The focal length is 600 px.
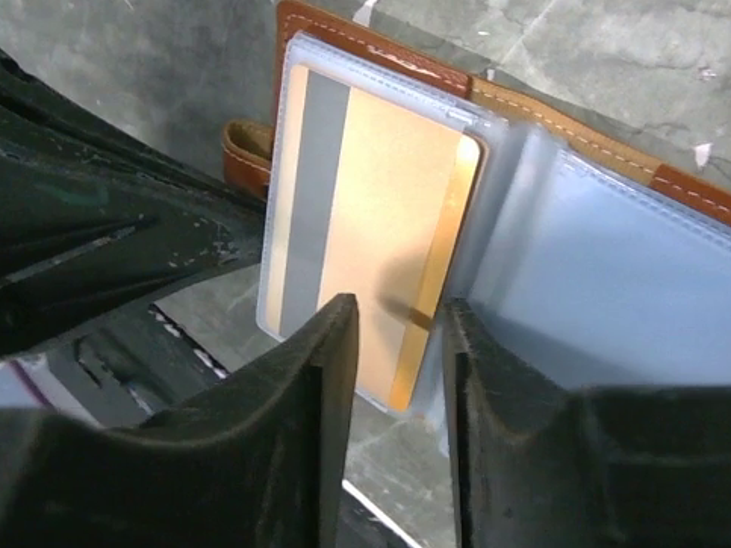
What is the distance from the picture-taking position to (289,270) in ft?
0.578

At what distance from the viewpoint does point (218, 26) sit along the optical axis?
0.179m

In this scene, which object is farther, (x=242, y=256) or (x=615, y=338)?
(x=242, y=256)

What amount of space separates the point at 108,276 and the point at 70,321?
16mm

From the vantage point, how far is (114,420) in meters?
0.352

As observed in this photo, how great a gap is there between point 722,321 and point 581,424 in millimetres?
85

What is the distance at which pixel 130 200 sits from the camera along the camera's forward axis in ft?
0.530

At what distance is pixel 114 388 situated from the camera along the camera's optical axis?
0.331 m

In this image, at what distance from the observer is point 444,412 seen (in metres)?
0.172

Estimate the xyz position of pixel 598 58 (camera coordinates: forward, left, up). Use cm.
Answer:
(11.1, -4.6, 4.2)

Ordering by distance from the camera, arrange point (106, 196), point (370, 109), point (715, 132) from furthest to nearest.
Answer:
point (106, 196) → point (370, 109) → point (715, 132)

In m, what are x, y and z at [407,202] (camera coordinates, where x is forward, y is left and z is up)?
(0.139, -0.010, 0.017)

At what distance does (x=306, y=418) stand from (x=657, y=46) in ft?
0.297

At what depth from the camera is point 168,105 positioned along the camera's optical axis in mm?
212

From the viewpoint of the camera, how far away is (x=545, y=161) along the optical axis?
118 millimetres

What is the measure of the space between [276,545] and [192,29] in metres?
0.162

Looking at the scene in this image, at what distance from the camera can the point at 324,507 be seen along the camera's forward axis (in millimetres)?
110

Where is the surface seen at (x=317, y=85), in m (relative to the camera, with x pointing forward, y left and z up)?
(0.142, 0.012, 0.045)

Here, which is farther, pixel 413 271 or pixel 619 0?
pixel 413 271

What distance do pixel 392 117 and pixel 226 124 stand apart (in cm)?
7.1

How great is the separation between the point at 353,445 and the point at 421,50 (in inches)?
5.53

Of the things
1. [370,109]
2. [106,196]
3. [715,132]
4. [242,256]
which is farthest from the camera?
[242,256]

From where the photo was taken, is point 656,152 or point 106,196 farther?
point 106,196
